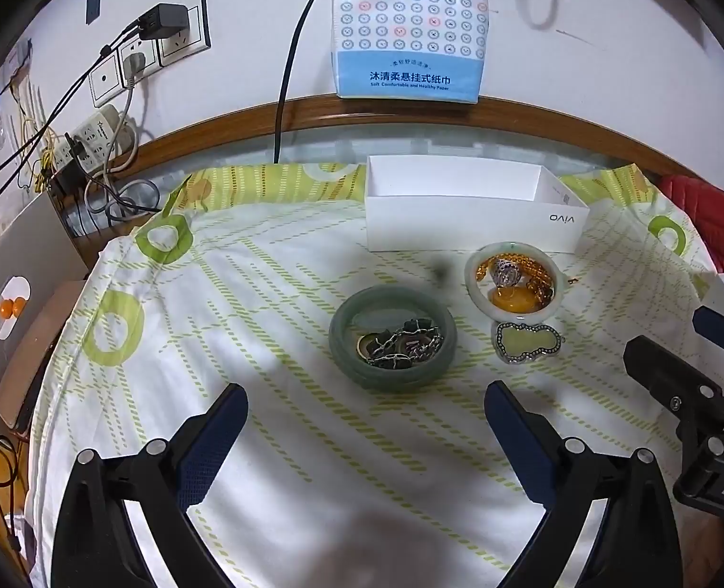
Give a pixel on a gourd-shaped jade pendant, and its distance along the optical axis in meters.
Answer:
[528, 343], 0.147 meters

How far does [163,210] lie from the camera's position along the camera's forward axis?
261 mm

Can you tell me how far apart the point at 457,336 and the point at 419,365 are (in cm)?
3.1

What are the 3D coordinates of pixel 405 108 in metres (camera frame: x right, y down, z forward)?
(0.047, -0.208, 0.277)

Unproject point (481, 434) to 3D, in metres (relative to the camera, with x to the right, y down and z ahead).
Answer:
(0.056, 0.066, 0.118)

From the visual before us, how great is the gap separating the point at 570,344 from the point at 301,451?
166mm

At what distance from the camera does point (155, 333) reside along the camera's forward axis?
17.2cm

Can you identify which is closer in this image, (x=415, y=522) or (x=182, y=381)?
(x=415, y=522)

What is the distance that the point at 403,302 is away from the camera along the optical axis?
0.178 meters

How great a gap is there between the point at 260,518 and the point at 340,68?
340mm

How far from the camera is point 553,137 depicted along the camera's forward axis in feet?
0.899

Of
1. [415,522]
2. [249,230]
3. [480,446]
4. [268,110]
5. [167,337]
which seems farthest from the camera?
[268,110]

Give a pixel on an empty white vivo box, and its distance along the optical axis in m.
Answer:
[466,227], 0.198 m

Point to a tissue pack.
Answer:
(409, 42)

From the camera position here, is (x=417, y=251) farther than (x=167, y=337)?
Yes

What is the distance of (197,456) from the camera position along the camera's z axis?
6.5cm

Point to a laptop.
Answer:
(24, 265)

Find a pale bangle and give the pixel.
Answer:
(476,296)

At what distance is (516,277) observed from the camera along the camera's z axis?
179 mm

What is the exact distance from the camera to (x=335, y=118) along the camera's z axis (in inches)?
11.44

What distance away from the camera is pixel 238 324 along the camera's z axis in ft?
0.572

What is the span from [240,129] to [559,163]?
0.424 meters

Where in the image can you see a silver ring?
(507, 274)
